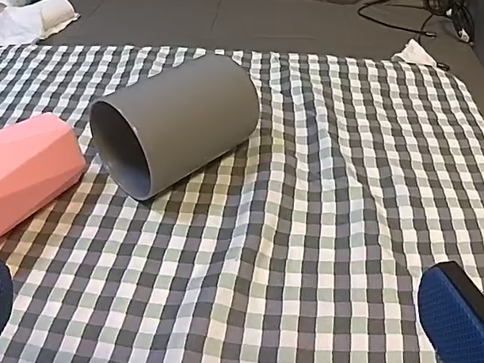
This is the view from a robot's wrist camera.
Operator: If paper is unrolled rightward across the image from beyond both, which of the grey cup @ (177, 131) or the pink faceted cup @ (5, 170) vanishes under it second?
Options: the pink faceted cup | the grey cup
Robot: the grey cup
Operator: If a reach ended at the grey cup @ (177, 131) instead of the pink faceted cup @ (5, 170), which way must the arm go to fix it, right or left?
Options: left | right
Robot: left
